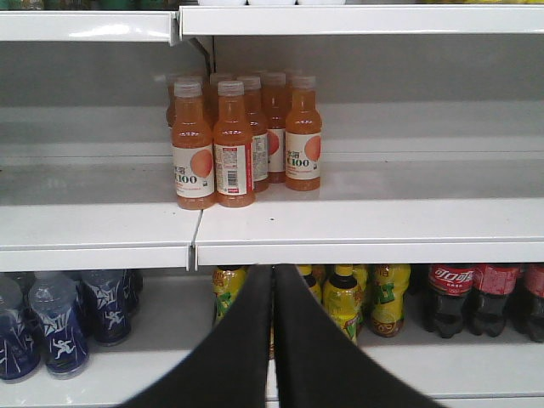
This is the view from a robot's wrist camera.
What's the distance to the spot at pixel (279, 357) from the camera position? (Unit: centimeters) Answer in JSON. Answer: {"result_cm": 9.7}
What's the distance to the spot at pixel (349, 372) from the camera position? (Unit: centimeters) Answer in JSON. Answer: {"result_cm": 6.8}
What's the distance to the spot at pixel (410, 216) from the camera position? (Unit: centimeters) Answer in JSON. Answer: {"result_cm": 65.5}
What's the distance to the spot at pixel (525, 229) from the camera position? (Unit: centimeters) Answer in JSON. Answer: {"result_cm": 61.3}
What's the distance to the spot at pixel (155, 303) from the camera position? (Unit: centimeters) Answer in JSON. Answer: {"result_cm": 92.8}
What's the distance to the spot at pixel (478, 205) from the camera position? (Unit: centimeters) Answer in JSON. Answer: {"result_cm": 69.3}
